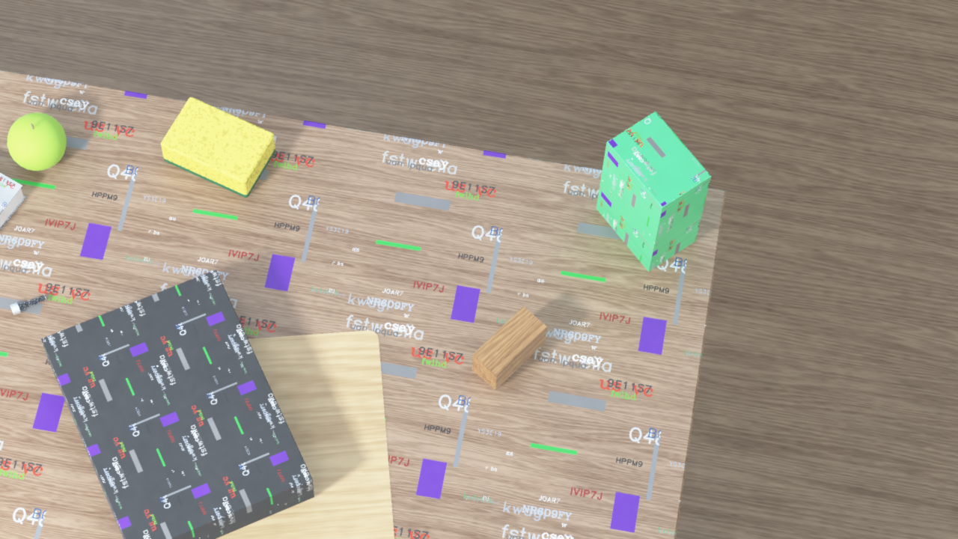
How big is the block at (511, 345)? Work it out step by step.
True size ≈ 8.6 cm
Edges: (480, 376), (538, 319)
Apparent size = √((538 - 480)² + (376 - 319)²) = 81 px
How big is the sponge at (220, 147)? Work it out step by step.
True size ≈ 11.4 cm
Edges: (171, 125), (265, 168)
Apparent size = √((265 - 171)² + (168 - 125)²) = 103 px
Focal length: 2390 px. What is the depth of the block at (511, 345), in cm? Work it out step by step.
Distance from the camera = focal length × true size / apparent size = 2390 × 8.6 / 81 = 253.8 cm
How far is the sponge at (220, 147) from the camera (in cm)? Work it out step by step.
Distance from the camera = focal length × true size / apparent size = 2390 × 11.4 / 103 = 264.5 cm
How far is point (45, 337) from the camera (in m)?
2.514
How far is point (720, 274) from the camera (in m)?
3.506
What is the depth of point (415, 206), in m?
2.654
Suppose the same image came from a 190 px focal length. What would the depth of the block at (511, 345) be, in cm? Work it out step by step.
Distance from the camera = focal length × true size / apparent size = 190 × 8.6 / 81 = 20.2 cm
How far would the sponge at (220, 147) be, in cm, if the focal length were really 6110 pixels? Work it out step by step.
Distance from the camera = focal length × true size / apparent size = 6110 × 11.4 / 103 = 676.3 cm
